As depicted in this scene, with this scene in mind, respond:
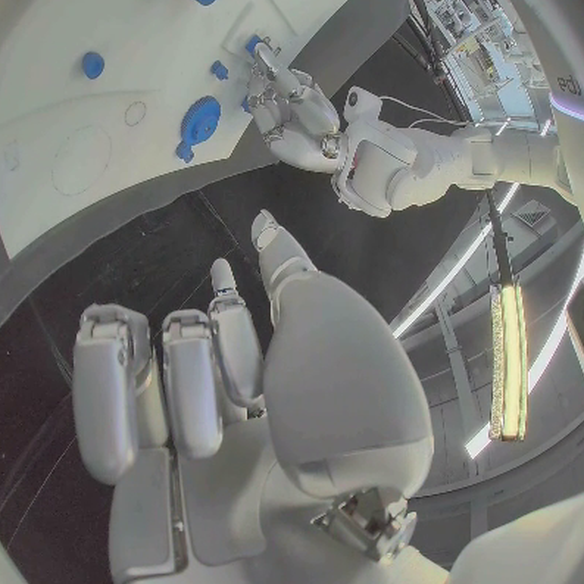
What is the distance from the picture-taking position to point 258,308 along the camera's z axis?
94.7 centimetres

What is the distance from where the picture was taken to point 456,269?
1.994 metres

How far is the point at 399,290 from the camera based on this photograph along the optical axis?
1.258 meters

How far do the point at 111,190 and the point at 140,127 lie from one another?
7.4 centimetres

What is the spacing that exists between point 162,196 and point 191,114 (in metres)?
0.151

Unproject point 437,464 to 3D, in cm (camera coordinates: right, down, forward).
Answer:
(179.5, 164.2, 168.5)

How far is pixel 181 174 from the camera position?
0.290m

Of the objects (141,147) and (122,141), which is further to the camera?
(141,147)

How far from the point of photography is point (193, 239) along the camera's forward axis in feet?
2.603

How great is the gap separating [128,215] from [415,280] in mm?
1502

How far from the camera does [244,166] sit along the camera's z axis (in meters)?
0.534

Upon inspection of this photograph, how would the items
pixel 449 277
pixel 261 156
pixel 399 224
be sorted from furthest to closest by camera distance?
1. pixel 449 277
2. pixel 399 224
3. pixel 261 156

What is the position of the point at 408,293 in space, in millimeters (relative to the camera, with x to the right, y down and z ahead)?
(817, 5, 1265)

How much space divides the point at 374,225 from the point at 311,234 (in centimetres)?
38.5

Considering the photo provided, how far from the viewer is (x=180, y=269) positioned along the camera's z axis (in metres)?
0.742

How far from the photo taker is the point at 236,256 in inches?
36.19

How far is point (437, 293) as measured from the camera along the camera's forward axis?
83.71 inches

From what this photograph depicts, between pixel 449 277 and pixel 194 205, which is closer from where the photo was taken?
pixel 194 205

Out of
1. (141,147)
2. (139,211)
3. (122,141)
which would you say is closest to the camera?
(122,141)

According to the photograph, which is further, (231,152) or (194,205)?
(194,205)

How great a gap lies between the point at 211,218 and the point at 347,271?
2.645ft

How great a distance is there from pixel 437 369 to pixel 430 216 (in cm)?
218.0

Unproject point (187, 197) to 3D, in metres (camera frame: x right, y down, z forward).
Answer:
(-0.460, -0.339, 0.770)
